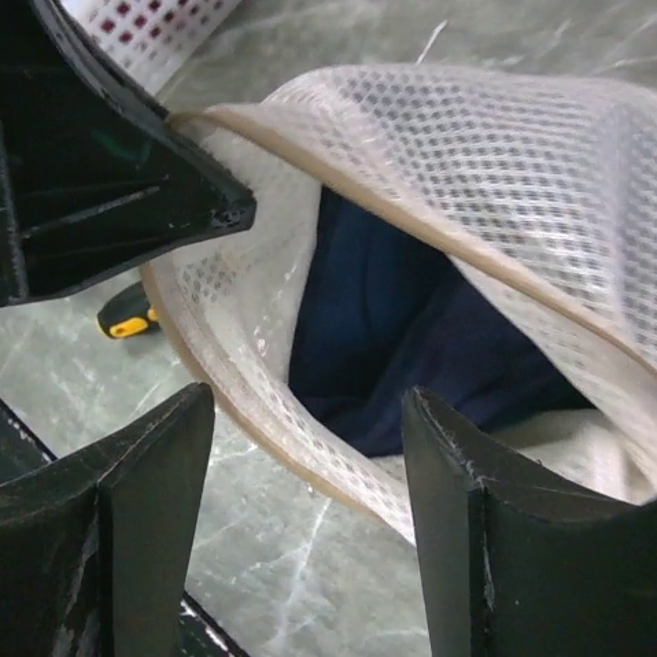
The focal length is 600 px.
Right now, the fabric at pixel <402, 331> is 8.1 cm from the gripper tips.
